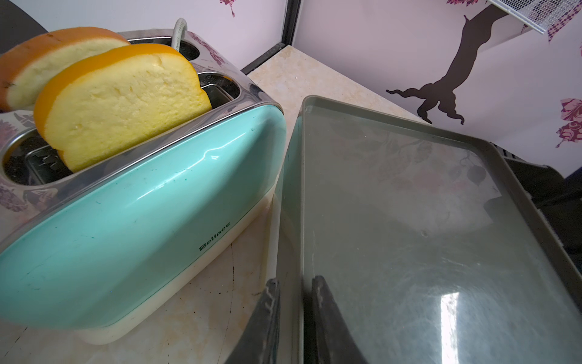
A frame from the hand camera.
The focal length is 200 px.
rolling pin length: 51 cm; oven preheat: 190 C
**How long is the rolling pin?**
51 cm

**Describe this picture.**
Two slices of bread stick out of a mint-green toaster on a pale countertop, beside a large grey panel with a raised rim and a wall decorated with a tree and pink blossoms.

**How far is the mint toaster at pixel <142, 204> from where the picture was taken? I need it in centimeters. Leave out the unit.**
12.9

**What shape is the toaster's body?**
It is long with rounded ends, like a stretched oval.

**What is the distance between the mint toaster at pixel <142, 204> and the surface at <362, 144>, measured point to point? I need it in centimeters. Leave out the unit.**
16.8

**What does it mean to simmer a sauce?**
Cook it gently just below boiling

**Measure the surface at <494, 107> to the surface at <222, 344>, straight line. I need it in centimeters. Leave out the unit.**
85.1

